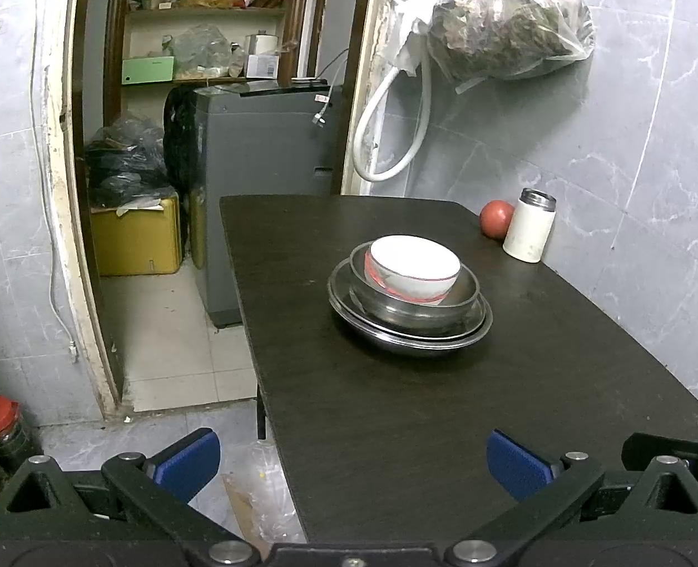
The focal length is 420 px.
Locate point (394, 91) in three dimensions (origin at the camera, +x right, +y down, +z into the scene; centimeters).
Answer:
(10.5, -46.4, 92.1)

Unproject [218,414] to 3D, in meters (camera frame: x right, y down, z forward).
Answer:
(-0.404, 0.397, 1.194)

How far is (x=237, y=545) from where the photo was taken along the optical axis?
56 millimetres

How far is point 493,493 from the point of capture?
248 millimetres

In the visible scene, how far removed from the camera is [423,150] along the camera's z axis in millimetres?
964

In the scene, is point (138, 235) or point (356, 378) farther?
point (138, 235)

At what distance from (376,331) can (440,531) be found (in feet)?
0.564

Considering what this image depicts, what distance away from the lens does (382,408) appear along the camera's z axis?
31.0 centimetres

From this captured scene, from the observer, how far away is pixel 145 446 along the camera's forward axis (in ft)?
3.413

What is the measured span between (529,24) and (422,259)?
405 millimetres

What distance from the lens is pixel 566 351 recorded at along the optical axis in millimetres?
417

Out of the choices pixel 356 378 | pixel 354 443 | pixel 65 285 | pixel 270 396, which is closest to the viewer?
pixel 354 443

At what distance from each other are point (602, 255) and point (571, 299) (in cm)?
8.4

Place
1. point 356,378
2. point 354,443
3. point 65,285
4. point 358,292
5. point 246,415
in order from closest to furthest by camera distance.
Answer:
point 354,443
point 356,378
point 358,292
point 65,285
point 246,415

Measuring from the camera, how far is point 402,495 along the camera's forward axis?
0.793ft

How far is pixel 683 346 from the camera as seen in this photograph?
398mm

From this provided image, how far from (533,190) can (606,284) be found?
0.630 feet

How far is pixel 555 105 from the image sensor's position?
1.892ft

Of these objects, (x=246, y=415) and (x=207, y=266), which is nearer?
(x=246, y=415)

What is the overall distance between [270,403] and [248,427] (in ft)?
3.168

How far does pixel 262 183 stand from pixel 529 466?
4.280 ft

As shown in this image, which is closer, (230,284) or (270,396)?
(270,396)

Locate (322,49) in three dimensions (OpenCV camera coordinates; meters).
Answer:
(-0.125, -1.119, 1.757)
